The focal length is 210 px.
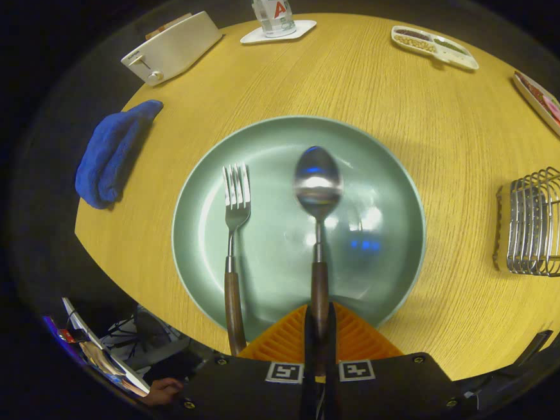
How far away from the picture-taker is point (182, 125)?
0.264 m

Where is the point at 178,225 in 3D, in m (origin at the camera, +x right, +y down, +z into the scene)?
(-0.097, 0.014, 0.182)

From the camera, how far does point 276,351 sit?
0.081 m

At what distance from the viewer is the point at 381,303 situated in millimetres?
129

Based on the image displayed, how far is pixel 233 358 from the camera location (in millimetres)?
68

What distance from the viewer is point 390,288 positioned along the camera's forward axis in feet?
0.428

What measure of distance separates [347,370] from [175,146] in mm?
316

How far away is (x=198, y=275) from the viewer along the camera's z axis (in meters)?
0.178

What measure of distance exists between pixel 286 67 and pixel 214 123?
0.132 m

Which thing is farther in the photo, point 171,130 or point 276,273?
point 171,130

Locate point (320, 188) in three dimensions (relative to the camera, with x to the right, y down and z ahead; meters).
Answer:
(0.031, -0.020, 0.163)

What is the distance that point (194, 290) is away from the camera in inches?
6.63

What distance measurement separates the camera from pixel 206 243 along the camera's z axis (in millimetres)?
189

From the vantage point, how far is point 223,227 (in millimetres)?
188

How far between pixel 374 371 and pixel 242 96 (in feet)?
1.045

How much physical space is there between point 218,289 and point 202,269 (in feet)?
0.085

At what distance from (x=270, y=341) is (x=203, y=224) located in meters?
0.137

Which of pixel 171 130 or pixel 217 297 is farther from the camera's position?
pixel 171 130

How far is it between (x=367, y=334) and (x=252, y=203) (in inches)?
5.64

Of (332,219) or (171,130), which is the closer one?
(332,219)

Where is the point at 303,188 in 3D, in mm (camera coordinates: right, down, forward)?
(18, -20, 167)
